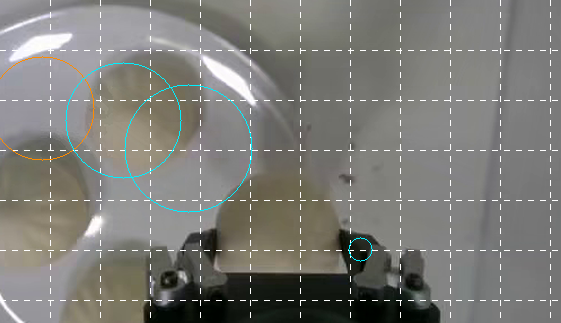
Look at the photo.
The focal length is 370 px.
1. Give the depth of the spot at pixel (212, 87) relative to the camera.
Depth: 32.8 centimetres.
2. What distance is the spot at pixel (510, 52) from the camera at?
38.2 centimetres.
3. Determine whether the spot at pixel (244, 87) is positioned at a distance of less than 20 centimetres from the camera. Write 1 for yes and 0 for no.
0
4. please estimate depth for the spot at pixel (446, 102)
Depth: 41.2 centimetres.
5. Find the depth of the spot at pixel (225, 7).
About 33.9 centimetres.
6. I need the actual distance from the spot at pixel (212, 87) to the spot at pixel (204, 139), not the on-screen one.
Around 4.8 centimetres.
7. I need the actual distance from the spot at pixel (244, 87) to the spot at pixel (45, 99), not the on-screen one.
Straight line: 16.9 centimetres.
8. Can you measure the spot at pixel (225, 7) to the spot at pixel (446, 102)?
I get 25.7 centimetres.
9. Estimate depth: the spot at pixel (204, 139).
That's 33.6 centimetres.
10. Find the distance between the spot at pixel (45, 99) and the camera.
It's roughly 29.4 centimetres from the lens.
